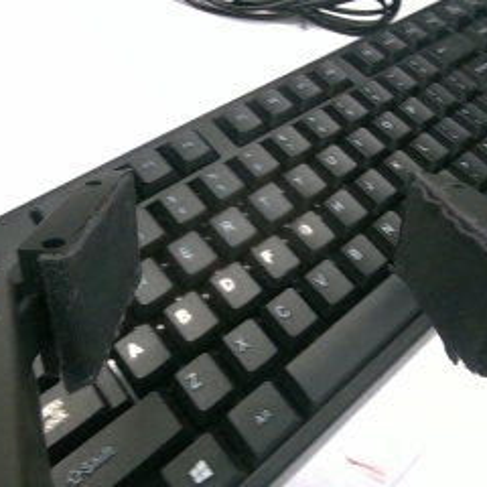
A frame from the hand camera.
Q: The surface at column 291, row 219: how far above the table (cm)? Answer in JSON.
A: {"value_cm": 1.7}
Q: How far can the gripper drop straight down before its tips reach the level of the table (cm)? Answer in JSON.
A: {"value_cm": 6.9}
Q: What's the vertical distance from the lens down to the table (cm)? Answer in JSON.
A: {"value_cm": 15.8}
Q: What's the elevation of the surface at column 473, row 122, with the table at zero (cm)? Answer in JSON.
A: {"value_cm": 2.2}
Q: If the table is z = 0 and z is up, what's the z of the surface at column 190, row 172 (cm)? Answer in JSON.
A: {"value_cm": 1.8}
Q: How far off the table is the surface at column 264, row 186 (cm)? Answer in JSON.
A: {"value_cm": 1.7}
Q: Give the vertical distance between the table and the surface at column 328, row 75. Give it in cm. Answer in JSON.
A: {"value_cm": 2.3}
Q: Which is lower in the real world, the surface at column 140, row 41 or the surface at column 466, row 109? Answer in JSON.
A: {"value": "surface at column 140, row 41"}
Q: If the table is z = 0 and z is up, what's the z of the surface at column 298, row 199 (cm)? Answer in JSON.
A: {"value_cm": 1.9}
